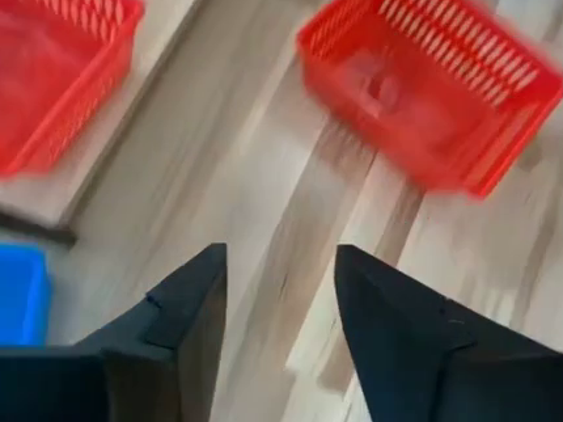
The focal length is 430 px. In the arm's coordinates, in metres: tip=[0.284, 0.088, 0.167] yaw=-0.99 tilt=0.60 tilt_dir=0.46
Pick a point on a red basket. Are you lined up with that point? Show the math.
Red basket: at (423, 71)
Where the gripper would land, going straight down: (246, 285)
Gap right in the image ≈ 0.139 m
Gap up in the image ≈ 0.162 m
Image right, in the arm's axes = (cos(yaw), sin(yaw)) = (cos(-0.99), sin(-0.99)) = (0.549, -0.836)
Image up, in the arm's axes = (-sin(yaw), cos(yaw)) = (0.836, 0.549)
Move = gap right × image right + gap up × image up = 0.139 × (0.549, -0.836) + 0.162 × (0.836, 0.549) = (0.212, -0.027) m
Target = tip + move = (0.284, 0.088) + (0.212, -0.027) = (0.496, 0.061) m
Distance to move = √(0.212² + (-0.027)²) = 0.214 m
Lined up (within 0.02 m)? 0.214 ≥ 0.02, so no
